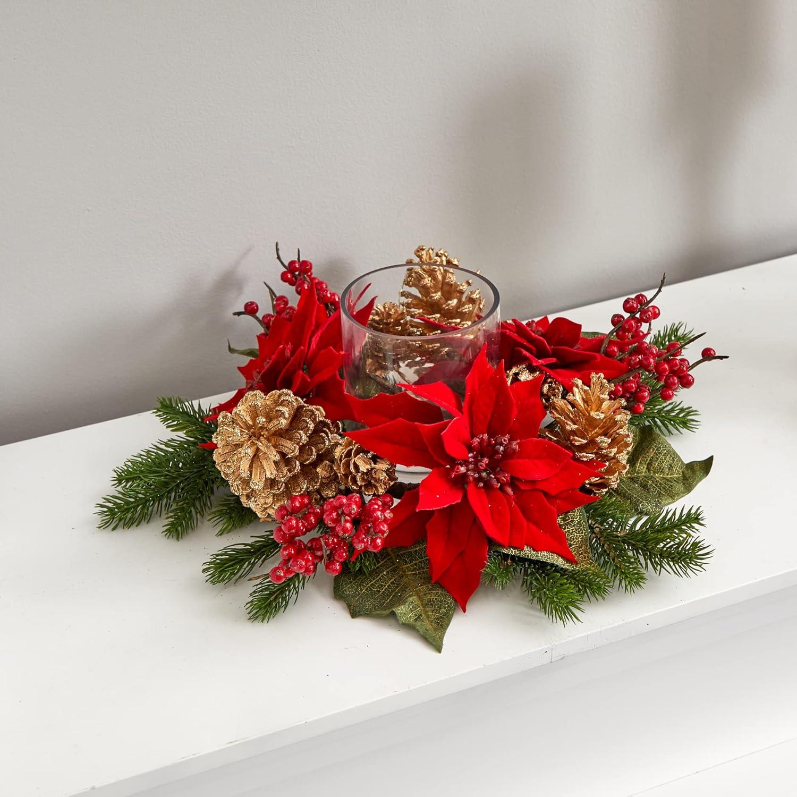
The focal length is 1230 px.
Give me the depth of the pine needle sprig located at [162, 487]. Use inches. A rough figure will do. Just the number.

38

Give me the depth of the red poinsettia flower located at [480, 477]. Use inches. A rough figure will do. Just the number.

34

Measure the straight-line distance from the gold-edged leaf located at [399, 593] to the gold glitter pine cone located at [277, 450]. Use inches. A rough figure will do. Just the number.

5

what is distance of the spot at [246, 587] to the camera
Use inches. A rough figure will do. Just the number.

36

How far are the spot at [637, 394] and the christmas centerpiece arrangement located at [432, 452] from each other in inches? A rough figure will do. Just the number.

8

